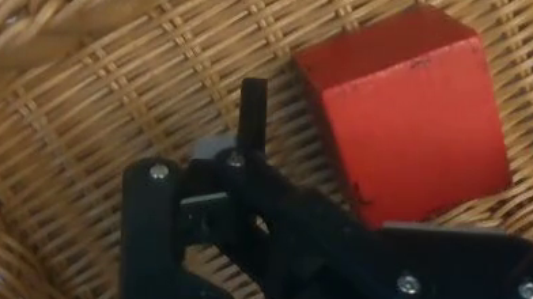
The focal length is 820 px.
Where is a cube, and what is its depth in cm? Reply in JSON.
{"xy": [407, 109], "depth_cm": 24.5}
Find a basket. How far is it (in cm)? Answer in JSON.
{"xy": [52, 19], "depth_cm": 22.2}
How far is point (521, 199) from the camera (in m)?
0.325
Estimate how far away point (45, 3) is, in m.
0.221
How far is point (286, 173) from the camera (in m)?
0.304
